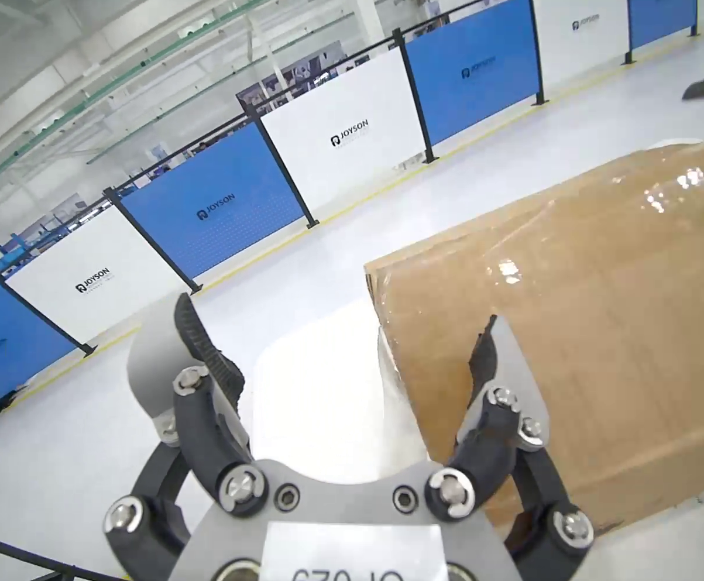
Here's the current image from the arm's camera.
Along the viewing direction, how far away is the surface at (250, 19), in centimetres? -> 605.5 centimetres, roughly.
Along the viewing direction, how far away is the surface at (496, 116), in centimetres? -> 326.0 centimetres, roughly.
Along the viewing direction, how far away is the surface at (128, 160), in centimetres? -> 612.8 centimetres, roughly.
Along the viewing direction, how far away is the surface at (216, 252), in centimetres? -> 288.6 centimetres, roughly.
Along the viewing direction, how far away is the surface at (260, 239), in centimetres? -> 295.6 centimetres, roughly.
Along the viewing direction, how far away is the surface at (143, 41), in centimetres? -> 558.2 centimetres, roughly.
